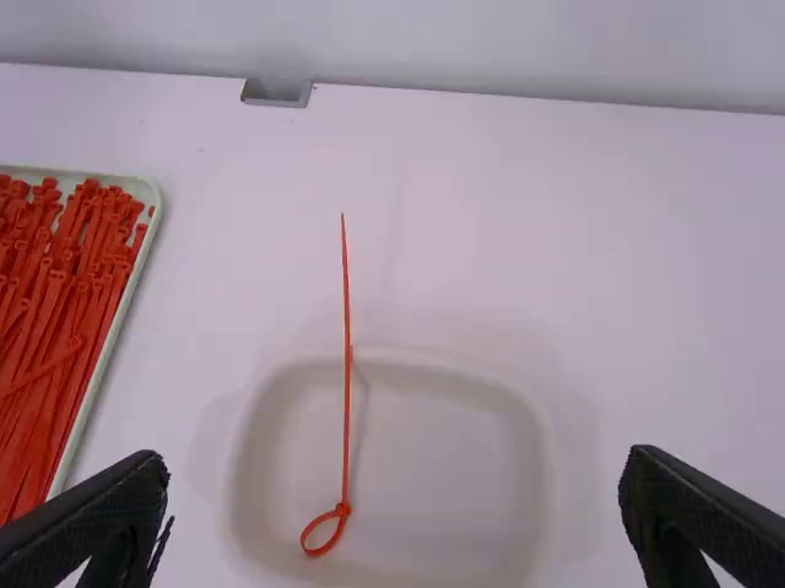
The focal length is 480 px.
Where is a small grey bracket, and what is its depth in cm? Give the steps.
Position in the image: (275, 92)
Endpoints: (243, 90), (311, 94)
Size in the image = sqrt((311 - 243)^2 + (94 - 90)^2) = 68 px
Physical size: about 6.6 cm
Distance = focal length * physical size / size in the image = 480 * 6.6 / 68 = 46.6 cm
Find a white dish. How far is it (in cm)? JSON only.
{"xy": [539, 417], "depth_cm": 28.5}
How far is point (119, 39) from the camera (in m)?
0.457
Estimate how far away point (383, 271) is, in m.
0.370
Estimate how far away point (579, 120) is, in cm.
41.7
